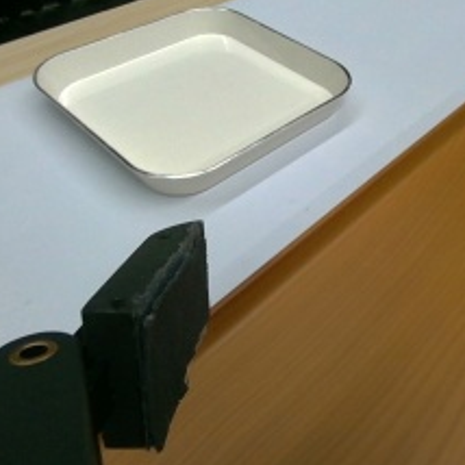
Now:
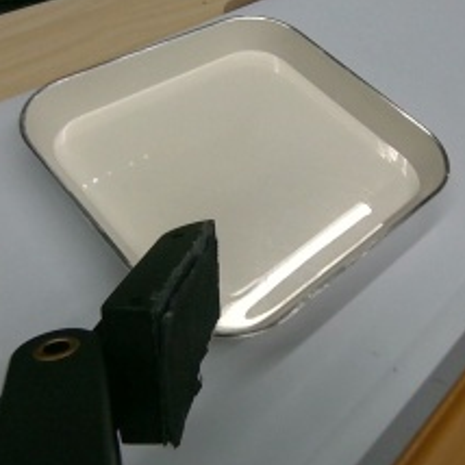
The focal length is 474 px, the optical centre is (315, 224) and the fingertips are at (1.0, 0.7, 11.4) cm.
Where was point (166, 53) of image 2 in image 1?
[142, 35]
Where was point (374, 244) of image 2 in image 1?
[290, 125]
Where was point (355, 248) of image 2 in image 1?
[276, 129]
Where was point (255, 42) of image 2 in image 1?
[209, 27]
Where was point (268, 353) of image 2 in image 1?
[210, 199]
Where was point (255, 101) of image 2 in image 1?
[209, 64]
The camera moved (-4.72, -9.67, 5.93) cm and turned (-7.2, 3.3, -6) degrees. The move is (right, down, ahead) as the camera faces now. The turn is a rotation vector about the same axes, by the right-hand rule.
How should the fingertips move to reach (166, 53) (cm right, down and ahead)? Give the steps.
In image 1: (142, 35)
Lens distortion: small
With the camera's turn undone = (142, 35) rotated by (7.2, -3.3, 6) degrees = (124, -64)
Disparity in y = -64 - 53 = -117 px
Pixels from centre = -64 - 224 = -288 px
Depth = (focal length * move down - pixels from centre * move ahead) / disparity = (474 * (-9.67) - (-288) * 5.93) / (-117) = (-4583.58 - (-1707.84)) / (-117) = -2875.74 / (-117) = 24.6 cm
Right of the camera = (x - centre x) * depth / focal length = (166 - 315) * 24.6 / 474 = -7.7 cm
Down from the camera = (y - centre y) * depth / focal length = (53 - 224) * 24.6 / 474 = -8.9 cm
From the fingertips = (right, down, depth) - fingertips = (-7.7, -8.9, 24.6) - (1.0, 0.7, 11.4) = (-8.7, -9.6, 13.2) cm
Between the fingers? no
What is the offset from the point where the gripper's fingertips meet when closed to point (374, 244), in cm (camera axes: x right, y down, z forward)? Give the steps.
In image 1: (290, 125)
Lens distortion: small
With the camera's turn undone = (290, 125) rotated by (7.2, -3.3, 6) degrees = (275, 57)
Disparity in y = 57 - 244 = -187 px
Pixels from centre = 57 - 224 = -167 px
Depth = (focal length * move down - pixels from centre * move ahead) / disparity = (474 * (-9.67) - (-167) * 5.93) / (-187) = (-4583.58 - (-990.31)) / (-187) = -3593.27 / (-187) = 19.2 cm
Right of the camera = (x - centre x) * depth / focal length = (374 - 315) * 19.2 / 474 = 2.4 cm
Down from the camera = (y - centre y) * depth / focal length = (244 - 224) * 19.2 / 474 = 0.8 cm
From the fingertips = (right, down, depth) - fingertips = (2.4, 0.8, 19.2) - (1.0, 0.7, 11.4) = (1.4, 0.1, 7.8) cm
Between the fingers? no
